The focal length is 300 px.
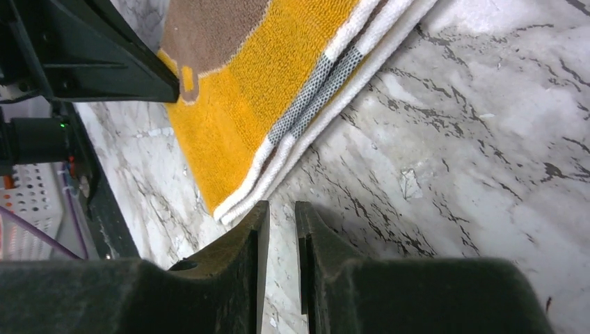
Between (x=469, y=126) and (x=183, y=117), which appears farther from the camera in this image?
(x=183, y=117)

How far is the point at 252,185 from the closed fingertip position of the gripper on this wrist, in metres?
0.022

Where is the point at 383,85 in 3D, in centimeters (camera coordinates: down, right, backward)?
(-3.3, 3.4, -11.9)

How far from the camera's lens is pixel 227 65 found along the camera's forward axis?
0.157m

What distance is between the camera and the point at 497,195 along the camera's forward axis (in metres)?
0.098

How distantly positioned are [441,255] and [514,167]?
0.132ft

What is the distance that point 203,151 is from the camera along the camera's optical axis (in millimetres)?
186

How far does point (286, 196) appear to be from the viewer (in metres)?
0.162

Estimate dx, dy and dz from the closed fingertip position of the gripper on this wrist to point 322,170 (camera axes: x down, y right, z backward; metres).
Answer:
(-0.018, 0.019, 0.005)

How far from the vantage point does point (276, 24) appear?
5.14 inches

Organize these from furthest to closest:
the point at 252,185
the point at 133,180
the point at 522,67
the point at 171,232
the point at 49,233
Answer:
the point at 49,233, the point at 133,180, the point at 171,232, the point at 252,185, the point at 522,67

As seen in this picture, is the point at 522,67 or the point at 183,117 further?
the point at 183,117

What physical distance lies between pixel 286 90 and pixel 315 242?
70mm

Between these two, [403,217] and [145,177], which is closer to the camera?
[403,217]

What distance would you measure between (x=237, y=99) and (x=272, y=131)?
30 mm

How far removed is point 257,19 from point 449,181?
10.8 cm

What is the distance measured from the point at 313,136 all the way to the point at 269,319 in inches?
4.70

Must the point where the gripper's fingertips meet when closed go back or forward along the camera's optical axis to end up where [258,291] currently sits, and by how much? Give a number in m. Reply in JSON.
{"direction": "back", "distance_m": 0.051}

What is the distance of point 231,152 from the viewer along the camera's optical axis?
0.165m

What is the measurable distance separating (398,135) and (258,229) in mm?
64

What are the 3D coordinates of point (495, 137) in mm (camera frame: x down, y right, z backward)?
(-10, 64, -96)

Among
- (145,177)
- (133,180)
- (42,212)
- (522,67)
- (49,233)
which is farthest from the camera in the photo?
(49,233)

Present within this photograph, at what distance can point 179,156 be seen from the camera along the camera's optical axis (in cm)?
23.6

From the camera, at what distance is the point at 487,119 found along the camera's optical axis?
9.7cm

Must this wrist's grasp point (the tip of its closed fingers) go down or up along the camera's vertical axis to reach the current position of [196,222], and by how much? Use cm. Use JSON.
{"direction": "down", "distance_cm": 2.2}

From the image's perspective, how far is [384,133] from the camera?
121mm

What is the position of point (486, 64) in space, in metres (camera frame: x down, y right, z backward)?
(-0.033, 0.060, -0.095)
